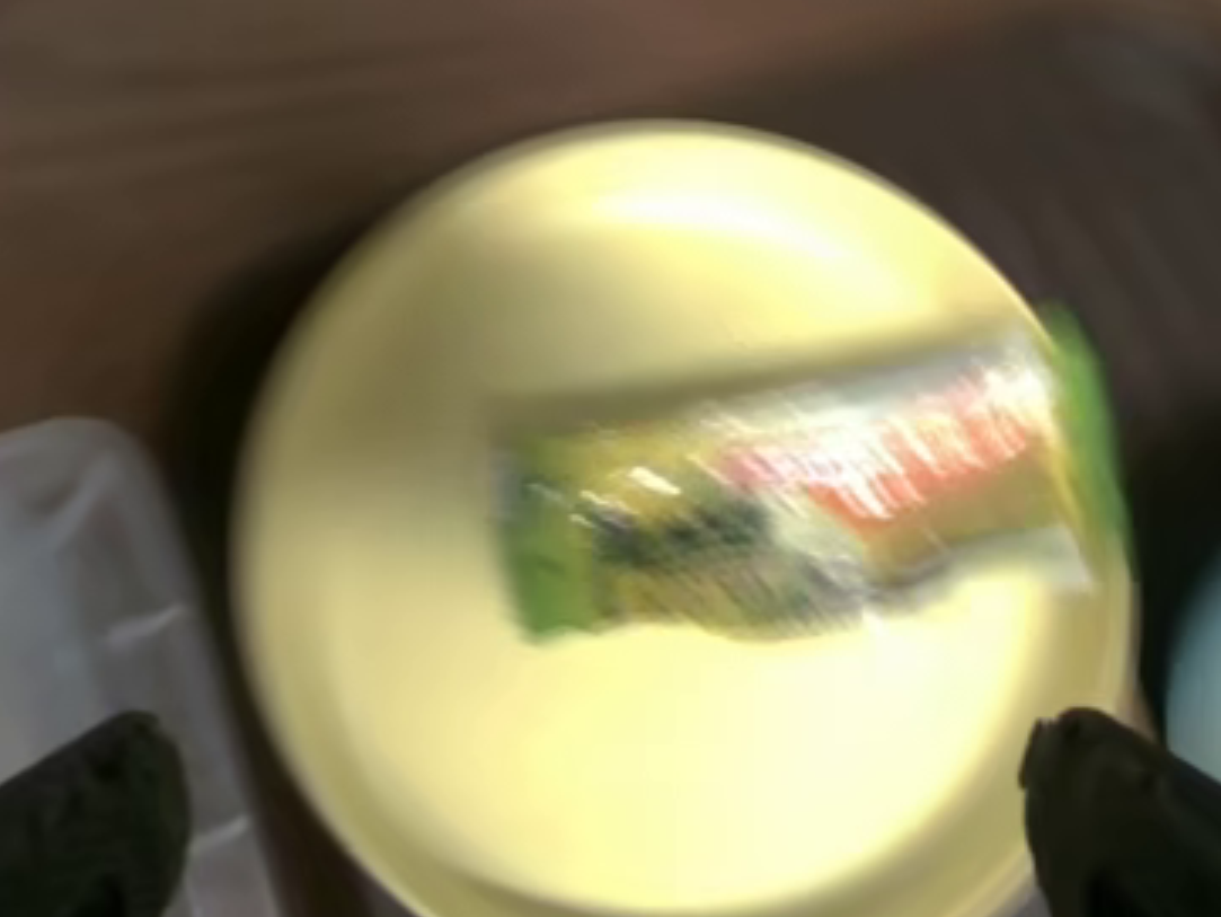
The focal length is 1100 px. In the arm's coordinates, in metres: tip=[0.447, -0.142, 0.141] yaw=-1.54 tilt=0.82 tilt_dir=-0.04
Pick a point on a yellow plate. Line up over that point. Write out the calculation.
Yellow plate: at (654, 803)
Spot straight below the gripper: (541, 784)
Offset right in the picture ≈ 0.024 m
Offset up in the picture ≈ -0.004 m
Picture right, in the arm's axes = (cos(yaw), sin(yaw)) = (cos(-1.54), sin(-1.54)) = (0.031, -1.000)
Picture up, in the arm's axes = (-sin(yaw), cos(yaw)) = (1.000, 0.031)
Move = offset right × picture right + offset up × picture up = 0.024 × (0.031, -1.000) + (-0.004) × (1.000, 0.031) = (-0.003, -0.024) m
Goal = tip + move = (0.447, -0.142) + (-0.003, -0.024) = (0.444, -0.166) m
Length of the move = √((-0.003)² + (-0.024)²) = 0.024 m
Lined up to begin with (within 0.02 m)? 0.024 ≥ 0.02, so no
